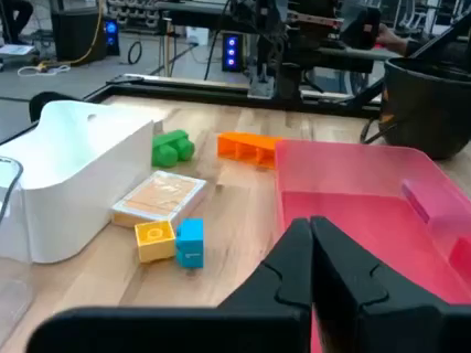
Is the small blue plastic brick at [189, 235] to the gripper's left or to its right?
left

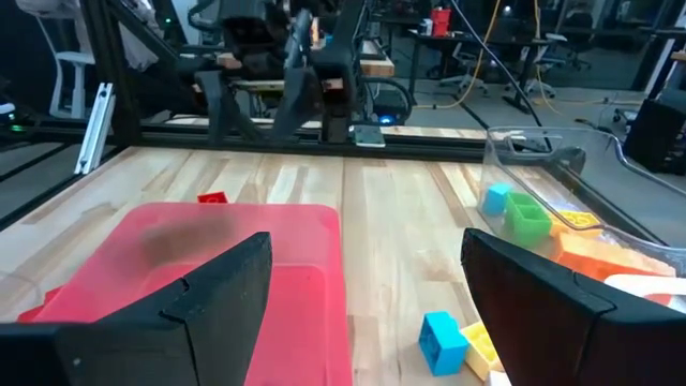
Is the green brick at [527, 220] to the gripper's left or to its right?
right

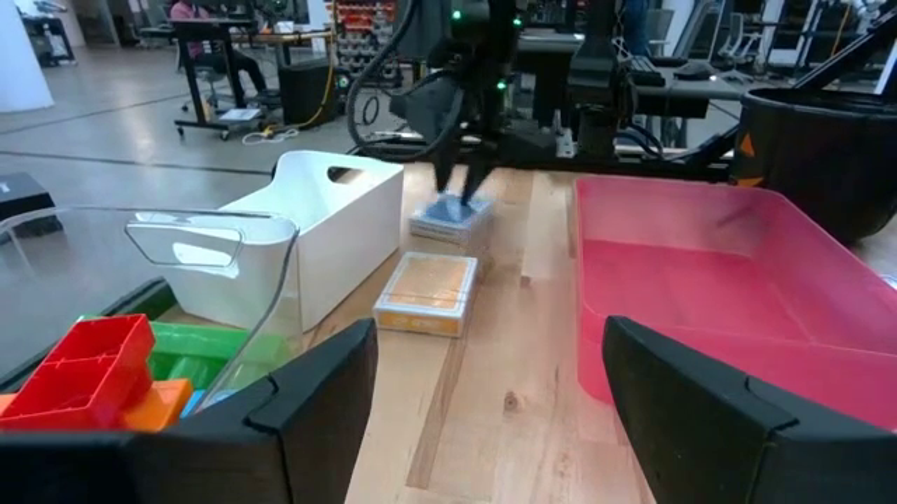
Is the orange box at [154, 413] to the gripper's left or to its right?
left

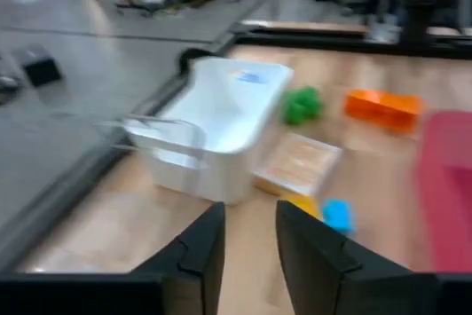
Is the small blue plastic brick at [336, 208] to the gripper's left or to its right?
right

